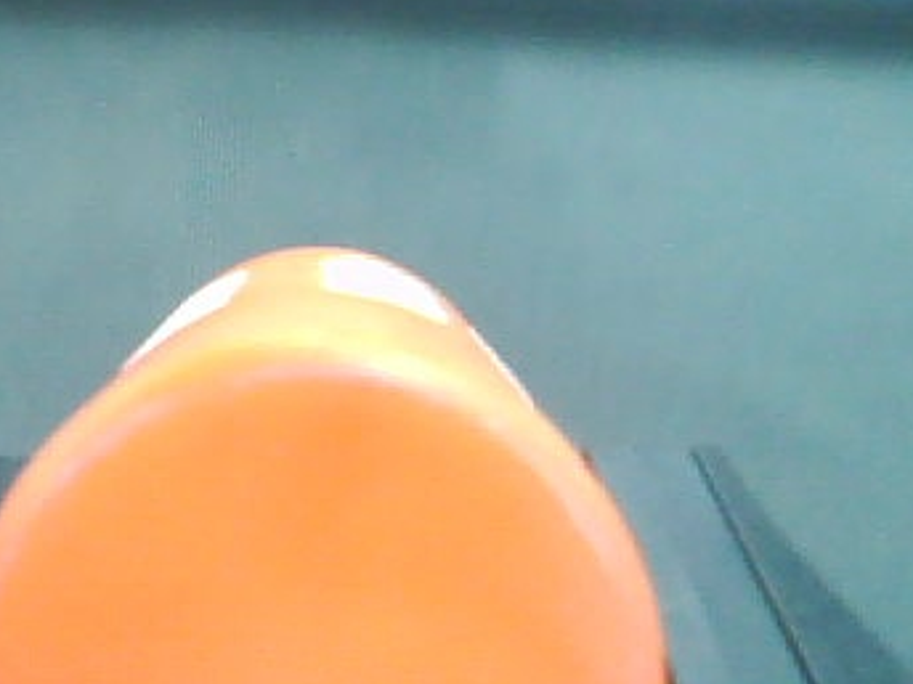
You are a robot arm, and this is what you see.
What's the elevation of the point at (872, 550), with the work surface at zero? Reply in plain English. The point at (872, 550) is 0 mm above the work surface.
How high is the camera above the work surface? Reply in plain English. The camera is 363 mm above the work surface.
